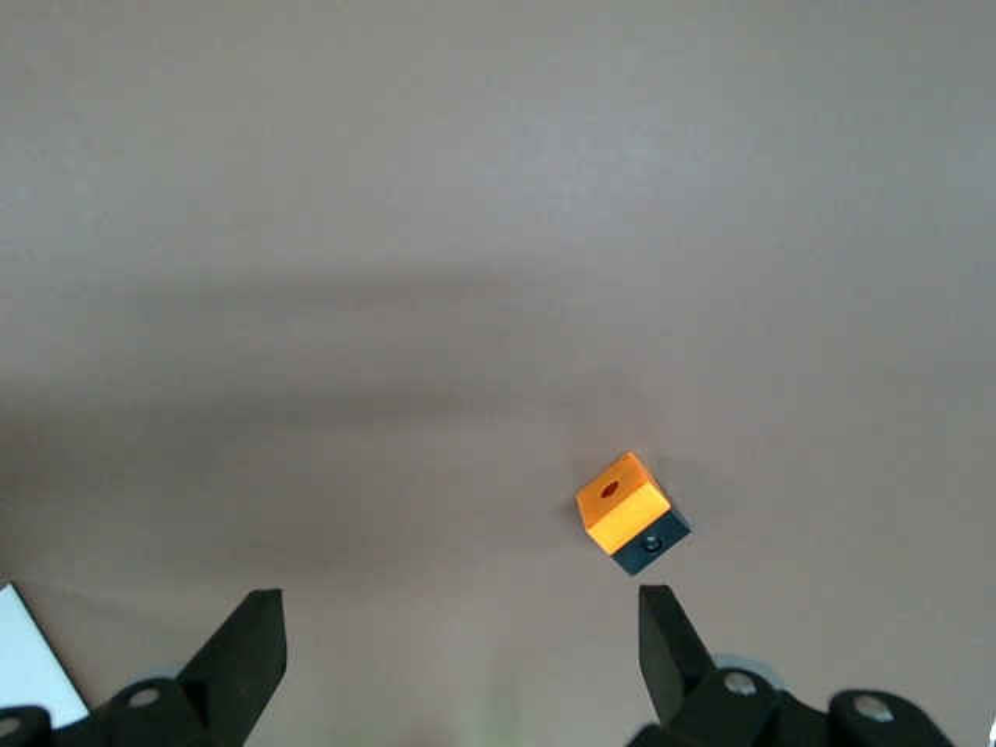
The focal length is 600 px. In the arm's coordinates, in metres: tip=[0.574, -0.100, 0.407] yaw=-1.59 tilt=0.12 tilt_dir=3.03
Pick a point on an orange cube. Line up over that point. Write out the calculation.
Orange cube: at (631, 514)
Going straight down, the gripper lands at: (490, 335)
Error right in the picture: about 0.124 m
Error up in the picture: about -0.151 m
Picture right, in the arm's axes = (cos(yaw), sin(yaw)) = (cos(-1.59), sin(-1.59)) = (-0.019, -1.000)
Picture up, in the arm's axes = (-sin(yaw), cos(yaw)) = (1.000, -0.019)
Move = error right * picture right + error up * picture up = 0.124 * (-0.019, -1.000) + (-0.151) * (1.000, -0.019) = (-0.153, -0.121) m
Target = tip + move = (0.574, -0.100) + (-0.153, -0.121) = (0.421, -0.221) m
Length of the move = sqrt((-0.153)^2 + (-0.121)^2) = 0.195 m
Already lined up (within 0.02 m)? 0.195 >= 0.02, so no
